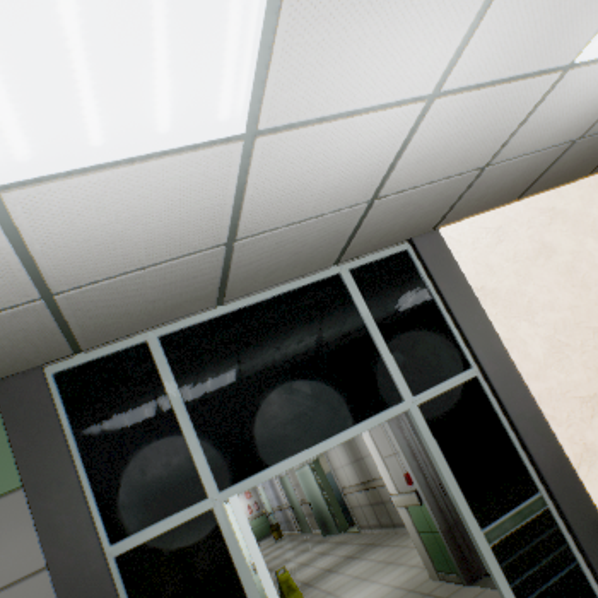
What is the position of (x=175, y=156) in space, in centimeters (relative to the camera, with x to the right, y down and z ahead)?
(-50, -59, 231)

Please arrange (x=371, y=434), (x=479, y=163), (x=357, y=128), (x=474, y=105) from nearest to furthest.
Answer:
(x=357, y=128) → (x=474, y=105) → (x=479, y=163) → (x=371, y=434)

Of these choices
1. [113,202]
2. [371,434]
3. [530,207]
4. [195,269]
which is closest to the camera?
[113,202]

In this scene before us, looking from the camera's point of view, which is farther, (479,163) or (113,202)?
(479,163)

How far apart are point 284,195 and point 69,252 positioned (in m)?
1.11

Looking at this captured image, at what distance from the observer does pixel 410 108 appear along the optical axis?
2724 millimetres

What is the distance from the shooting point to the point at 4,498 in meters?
3.54

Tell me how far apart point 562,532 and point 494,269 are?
222 centimetres

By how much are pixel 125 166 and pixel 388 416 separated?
2.76m

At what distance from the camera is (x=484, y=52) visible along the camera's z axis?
2523mm

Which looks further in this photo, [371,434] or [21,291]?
[371,434]

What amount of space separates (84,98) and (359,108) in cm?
122

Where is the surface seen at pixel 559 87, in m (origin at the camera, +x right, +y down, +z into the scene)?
(1.63, -1.31, 3.22)

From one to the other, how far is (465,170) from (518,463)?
2358 millimetres

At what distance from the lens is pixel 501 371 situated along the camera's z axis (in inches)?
174

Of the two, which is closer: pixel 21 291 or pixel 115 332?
pixel 21 291

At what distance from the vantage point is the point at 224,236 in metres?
3.18

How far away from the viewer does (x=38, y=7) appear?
1498mm

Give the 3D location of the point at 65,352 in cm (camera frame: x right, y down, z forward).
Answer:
(-150, 35, 378)

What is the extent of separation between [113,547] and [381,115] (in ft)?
9.89

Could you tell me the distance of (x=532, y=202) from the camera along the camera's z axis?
5214 mm

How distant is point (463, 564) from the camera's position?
20.1ft

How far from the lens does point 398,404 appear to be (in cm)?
423
